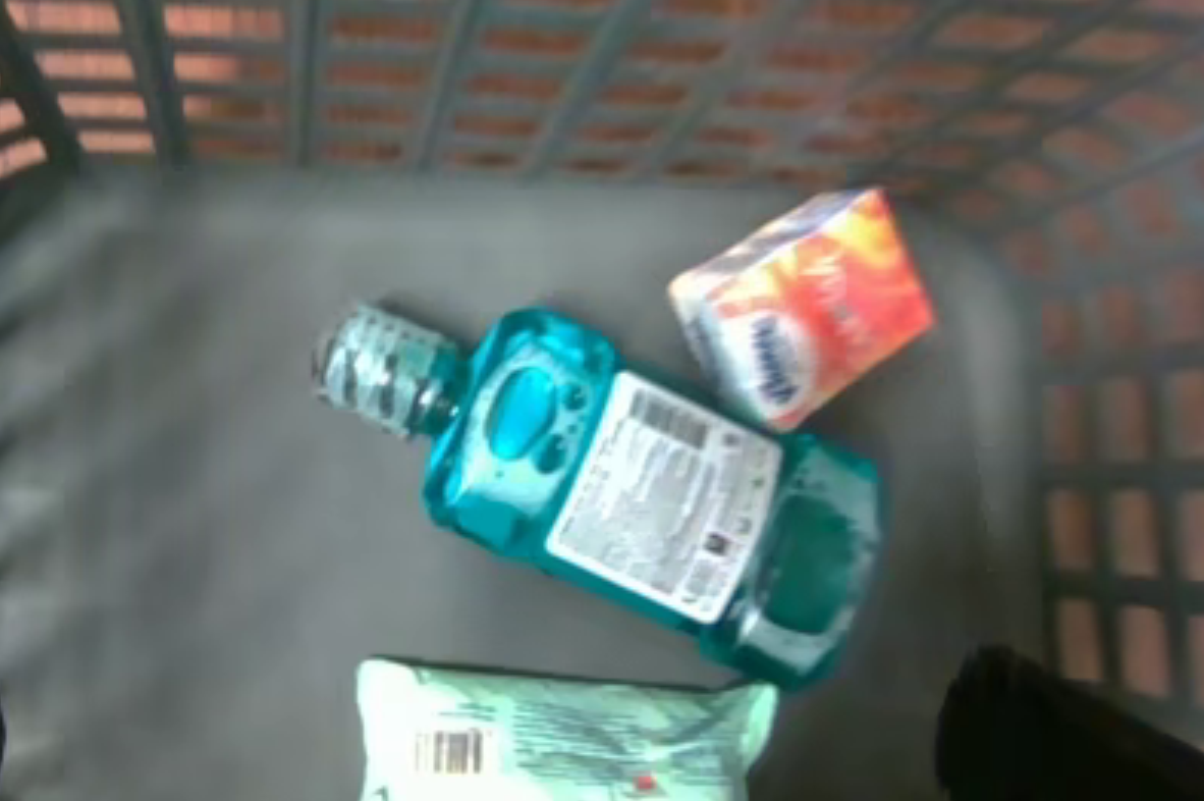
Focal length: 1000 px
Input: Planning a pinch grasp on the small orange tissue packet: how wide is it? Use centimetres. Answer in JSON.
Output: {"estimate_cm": 7.6}
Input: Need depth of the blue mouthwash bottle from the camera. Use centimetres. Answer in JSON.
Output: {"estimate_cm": 28.9}
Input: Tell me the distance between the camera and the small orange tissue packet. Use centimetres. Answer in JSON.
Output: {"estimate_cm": 30.9}
